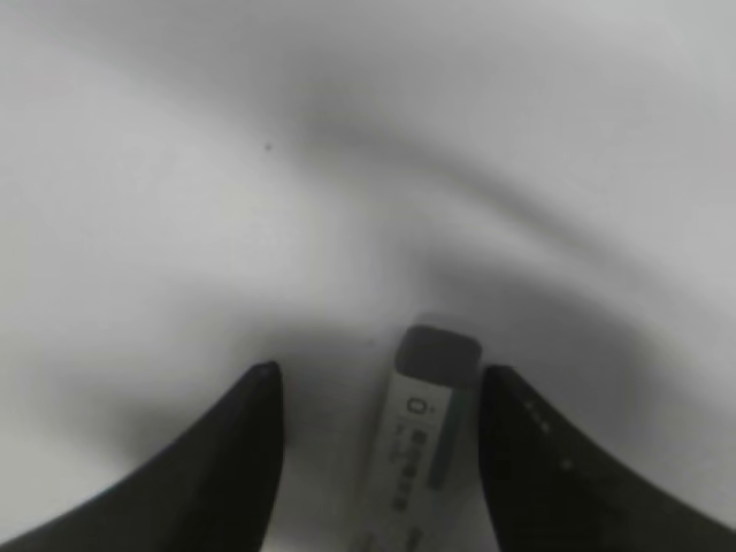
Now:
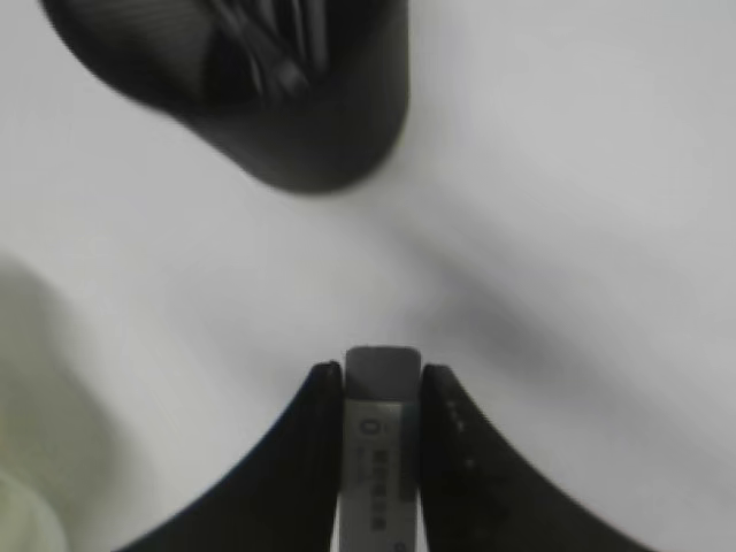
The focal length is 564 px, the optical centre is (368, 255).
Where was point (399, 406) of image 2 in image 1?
moved
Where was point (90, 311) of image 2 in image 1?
out of view
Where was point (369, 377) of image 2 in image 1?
moved
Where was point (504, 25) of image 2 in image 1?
out of view
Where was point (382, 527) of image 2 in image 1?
moved
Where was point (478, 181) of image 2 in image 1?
out of view
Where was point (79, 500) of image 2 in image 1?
out of view
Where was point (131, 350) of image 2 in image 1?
out of view
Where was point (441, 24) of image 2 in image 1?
out of view
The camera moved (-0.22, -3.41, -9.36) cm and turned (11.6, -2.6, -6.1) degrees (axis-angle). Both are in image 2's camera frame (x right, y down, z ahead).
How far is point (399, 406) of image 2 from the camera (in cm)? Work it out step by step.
In image 1: it moved, so can't triangulate
Depth by eye ~ 11.0 cm
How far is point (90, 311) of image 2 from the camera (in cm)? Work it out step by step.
In image 1: out of view, so can't triangulate
Depth by eye ~ 22.0 cm
